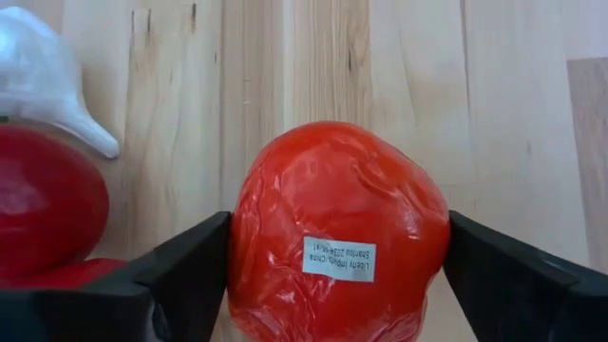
Prompt: Need the white sticker's length. (Unit: m)
Response: about 0.019 m

Prompt: From where this photo was taken, how far away is the red tomato at (334, 189) (m)?
Response: about 0.086 m

